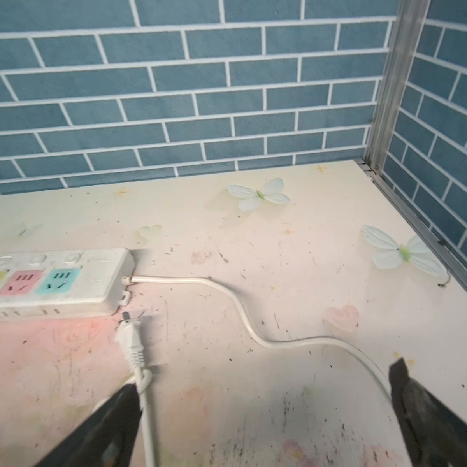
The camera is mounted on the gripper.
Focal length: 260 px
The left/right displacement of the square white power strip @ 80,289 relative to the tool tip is 20.0 cm left.
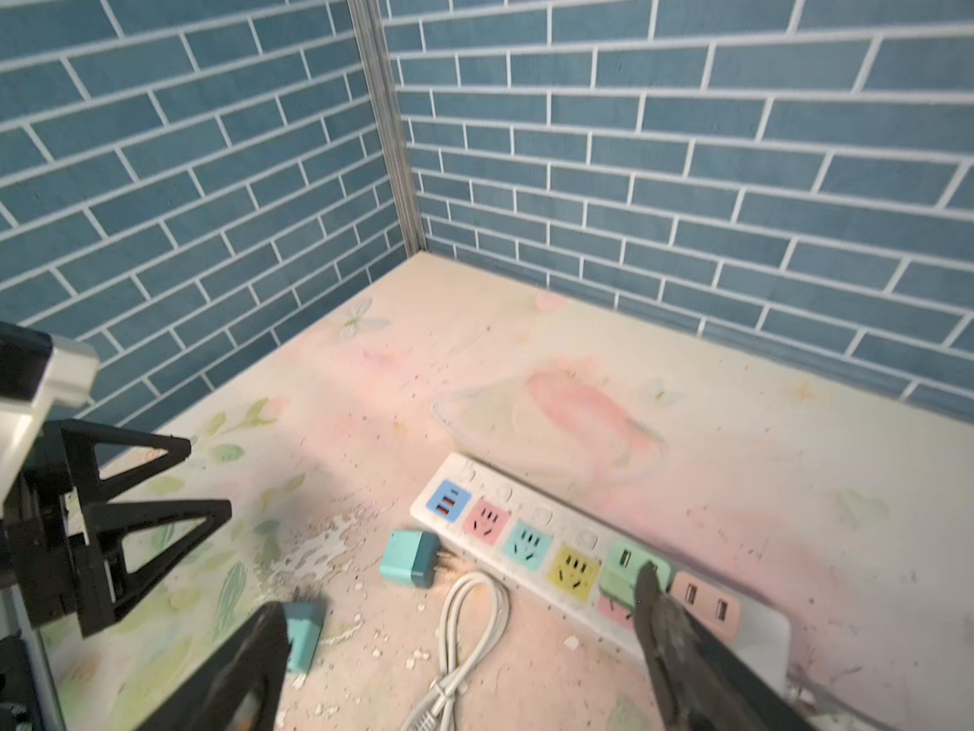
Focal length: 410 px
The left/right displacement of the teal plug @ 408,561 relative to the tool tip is 4.6 cm left.
